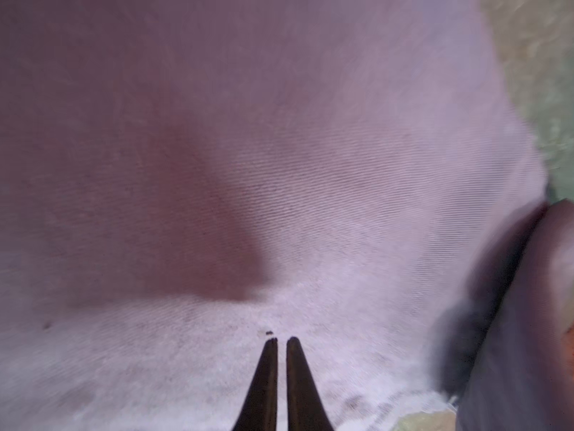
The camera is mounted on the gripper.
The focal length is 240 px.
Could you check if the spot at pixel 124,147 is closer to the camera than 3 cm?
No

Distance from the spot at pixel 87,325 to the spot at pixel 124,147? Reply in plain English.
Somewhere around 6.1 cm.

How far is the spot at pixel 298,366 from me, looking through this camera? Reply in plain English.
The camera is 7.7 cm from the spot at pixel 298,366.

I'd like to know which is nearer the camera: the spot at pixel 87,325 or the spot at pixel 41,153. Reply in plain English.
Going with the spot at pixel 41,153.

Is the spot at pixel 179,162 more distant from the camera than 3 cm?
Yes

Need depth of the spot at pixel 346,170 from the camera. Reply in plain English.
10.9 cm, roughly.

